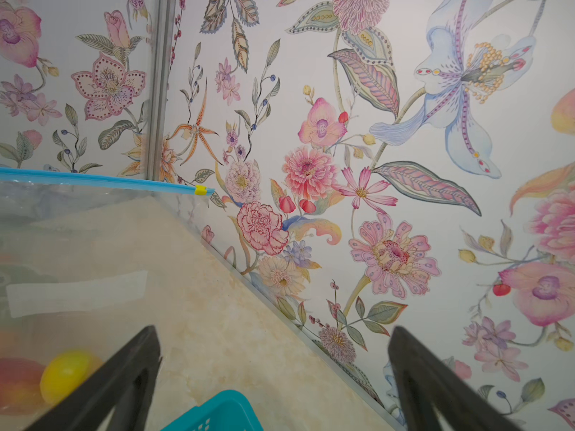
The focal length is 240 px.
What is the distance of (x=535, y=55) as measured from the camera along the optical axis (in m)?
0.30

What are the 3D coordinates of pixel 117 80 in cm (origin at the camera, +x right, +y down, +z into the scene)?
(-42.3, -31.2, 57.2)

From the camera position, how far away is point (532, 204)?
0.34m

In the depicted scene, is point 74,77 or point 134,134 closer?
point 74,77

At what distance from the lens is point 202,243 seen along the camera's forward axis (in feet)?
2.36

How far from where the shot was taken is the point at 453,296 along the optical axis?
1.402 feet

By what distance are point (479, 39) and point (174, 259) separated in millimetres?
717

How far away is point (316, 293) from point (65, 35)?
734mm

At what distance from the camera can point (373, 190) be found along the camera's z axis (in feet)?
1.44

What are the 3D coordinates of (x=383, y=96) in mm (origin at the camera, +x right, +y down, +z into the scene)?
(155, -180, 392)

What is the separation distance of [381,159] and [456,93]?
0.428ft

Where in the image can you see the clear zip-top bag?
(53,231)

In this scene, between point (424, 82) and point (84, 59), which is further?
point (84, 59)

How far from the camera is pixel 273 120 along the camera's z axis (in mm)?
501

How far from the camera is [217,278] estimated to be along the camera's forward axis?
0.64 metres

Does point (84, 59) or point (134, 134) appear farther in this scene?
point (134, 134)

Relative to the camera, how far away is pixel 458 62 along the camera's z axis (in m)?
0.34

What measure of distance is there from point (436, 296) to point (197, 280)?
521 millimetres
